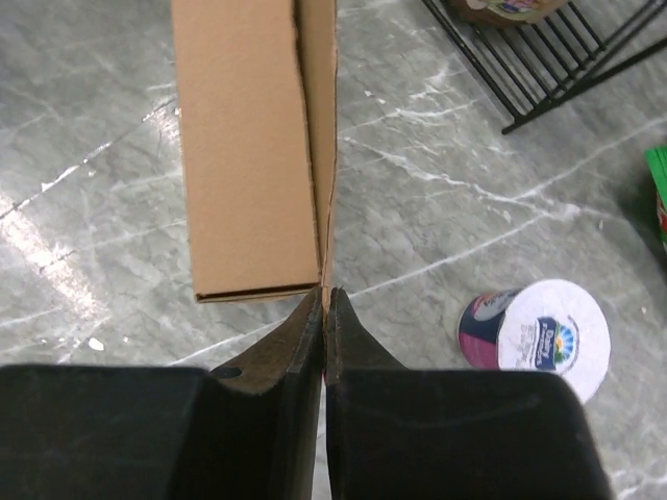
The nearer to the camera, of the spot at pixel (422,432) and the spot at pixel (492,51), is the spot at pixel (422,432).
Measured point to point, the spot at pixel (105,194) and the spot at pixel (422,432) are 25.1 cm apart.
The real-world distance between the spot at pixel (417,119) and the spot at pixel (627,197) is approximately 18.7 cm.
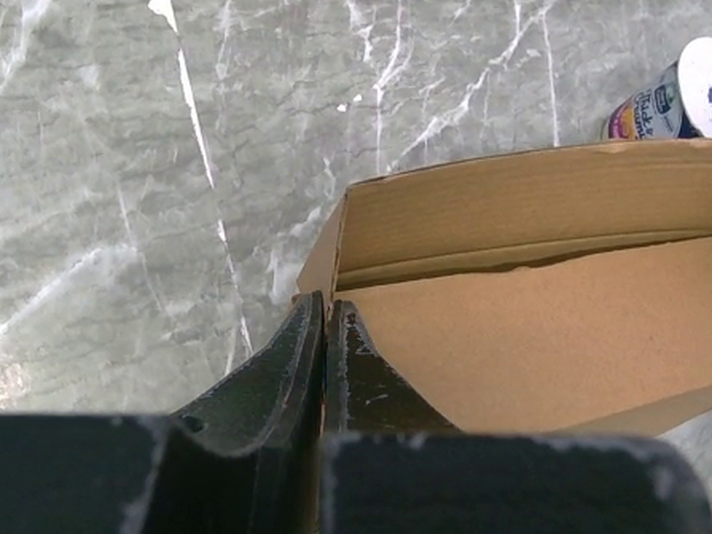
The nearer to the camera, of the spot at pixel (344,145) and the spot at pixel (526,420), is the spot at pixel (526,420).
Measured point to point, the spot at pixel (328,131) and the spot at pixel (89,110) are 10.1 cm apart.
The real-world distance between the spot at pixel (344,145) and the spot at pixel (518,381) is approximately 15.5 cm.
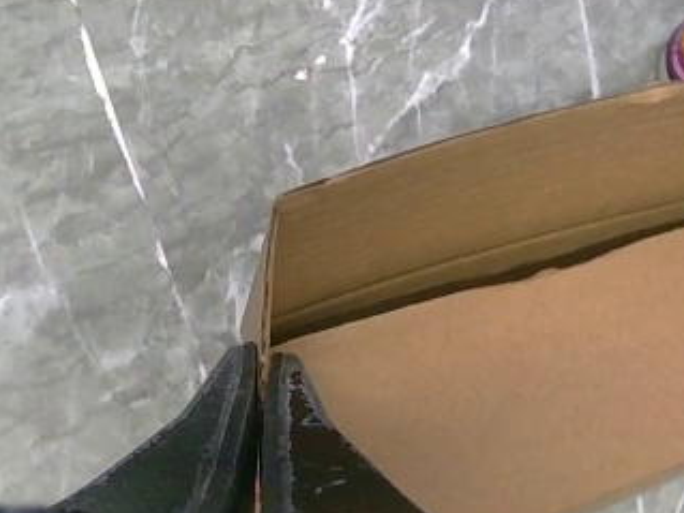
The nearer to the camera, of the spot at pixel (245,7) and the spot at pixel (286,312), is the spot at pixel (286,312).
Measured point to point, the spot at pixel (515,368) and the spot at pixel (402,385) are 2.6 cm apart.
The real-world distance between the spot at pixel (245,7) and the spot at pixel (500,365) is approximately 18.0 cm.
